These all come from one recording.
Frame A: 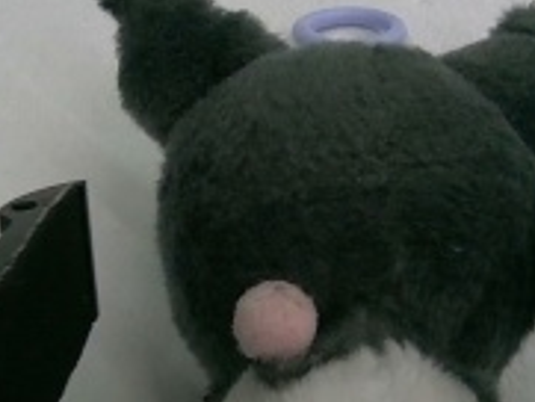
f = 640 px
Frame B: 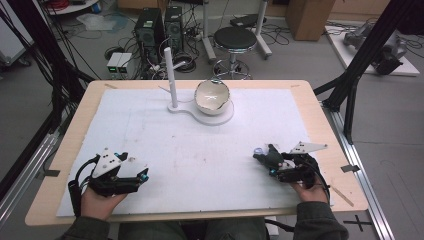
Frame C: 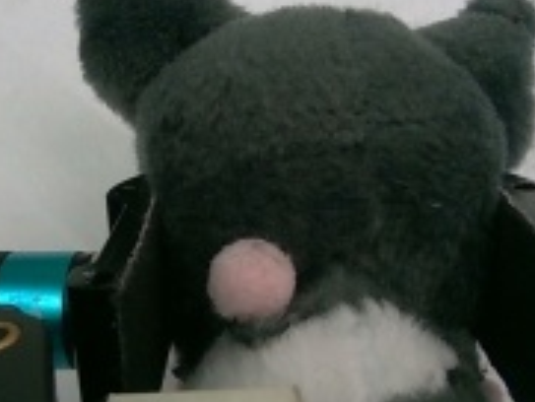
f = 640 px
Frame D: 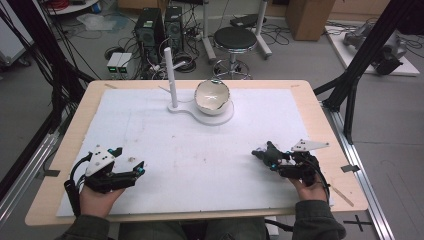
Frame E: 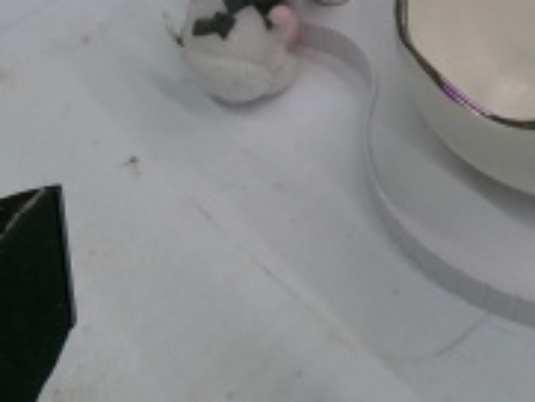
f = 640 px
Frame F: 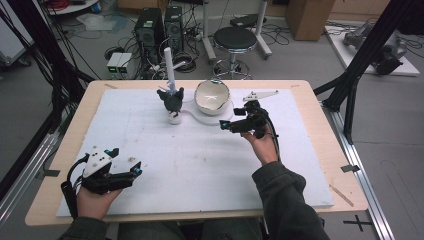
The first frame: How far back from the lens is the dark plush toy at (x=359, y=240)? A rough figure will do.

Somewhere near 8 centimetres.

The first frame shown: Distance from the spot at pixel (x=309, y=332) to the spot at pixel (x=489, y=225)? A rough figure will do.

About 3 centimetres apart.

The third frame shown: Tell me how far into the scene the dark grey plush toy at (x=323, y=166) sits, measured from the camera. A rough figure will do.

It's about 7 centimetres away.

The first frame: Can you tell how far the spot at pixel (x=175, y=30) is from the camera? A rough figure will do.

11 centimetres from the camera.

